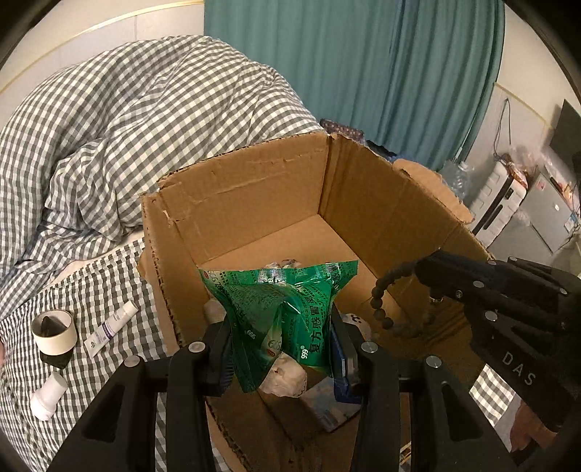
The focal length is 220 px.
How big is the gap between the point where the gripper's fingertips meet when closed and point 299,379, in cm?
11.7

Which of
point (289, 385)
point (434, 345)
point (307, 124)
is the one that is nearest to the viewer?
point (289, 385)

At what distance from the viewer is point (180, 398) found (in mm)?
50

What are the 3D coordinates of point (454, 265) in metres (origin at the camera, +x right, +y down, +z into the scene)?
(0.107, 0.010, 0.108)

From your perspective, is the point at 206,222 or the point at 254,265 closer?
the point at 206,222

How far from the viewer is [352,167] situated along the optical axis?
0.260 m

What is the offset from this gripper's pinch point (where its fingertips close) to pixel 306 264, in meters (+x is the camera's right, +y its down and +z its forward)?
(0.034, -0.014, 0.178)

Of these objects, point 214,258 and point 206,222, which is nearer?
point 206,222

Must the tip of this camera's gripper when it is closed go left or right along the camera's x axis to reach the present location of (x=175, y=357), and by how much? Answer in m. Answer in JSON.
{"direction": "left", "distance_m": 0.039}

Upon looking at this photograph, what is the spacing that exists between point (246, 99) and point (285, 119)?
7.9 cm

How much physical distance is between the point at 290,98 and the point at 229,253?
0.331m

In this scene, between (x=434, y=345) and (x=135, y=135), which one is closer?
(x=434, y=345)

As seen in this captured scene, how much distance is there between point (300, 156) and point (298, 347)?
0.230 metres

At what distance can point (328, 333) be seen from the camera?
0.307 feet

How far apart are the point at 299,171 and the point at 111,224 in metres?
0.286

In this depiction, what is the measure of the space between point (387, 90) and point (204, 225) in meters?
2.162

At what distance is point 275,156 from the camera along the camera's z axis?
0.242 metres

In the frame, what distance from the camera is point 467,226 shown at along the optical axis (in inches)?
6.27

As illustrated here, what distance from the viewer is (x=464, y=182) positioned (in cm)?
110.8

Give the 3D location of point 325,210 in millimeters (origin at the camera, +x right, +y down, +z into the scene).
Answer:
(68, -61, 343)

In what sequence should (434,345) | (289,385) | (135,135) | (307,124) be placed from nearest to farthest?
(289,385), (434,345), (135,135), (307,124)

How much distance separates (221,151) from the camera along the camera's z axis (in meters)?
0.325

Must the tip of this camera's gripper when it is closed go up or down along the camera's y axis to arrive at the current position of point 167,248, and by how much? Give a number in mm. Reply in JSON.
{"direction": "up", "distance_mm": 35}

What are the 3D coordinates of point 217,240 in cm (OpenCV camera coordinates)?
(-8.5, -1.1, 28.8)

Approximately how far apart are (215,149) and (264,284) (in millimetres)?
288

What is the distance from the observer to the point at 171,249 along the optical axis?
0.604 feet

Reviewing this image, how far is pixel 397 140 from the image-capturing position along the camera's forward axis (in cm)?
176.9
